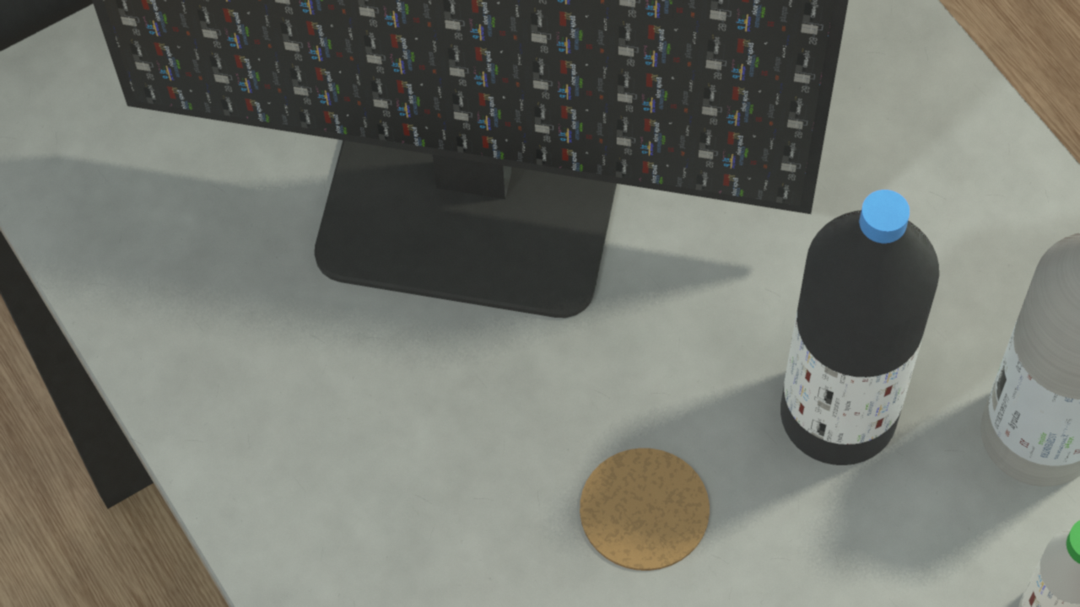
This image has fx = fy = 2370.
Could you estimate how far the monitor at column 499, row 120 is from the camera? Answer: Approx. 5.6ft
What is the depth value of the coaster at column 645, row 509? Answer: Approx. 5.7ft
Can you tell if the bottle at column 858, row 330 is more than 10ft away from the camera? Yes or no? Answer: No
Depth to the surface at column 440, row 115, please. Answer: Approx. 5.7ft
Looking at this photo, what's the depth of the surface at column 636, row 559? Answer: Approx. 5.6ft
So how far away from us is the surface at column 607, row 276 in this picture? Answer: Approx. 6.0ft
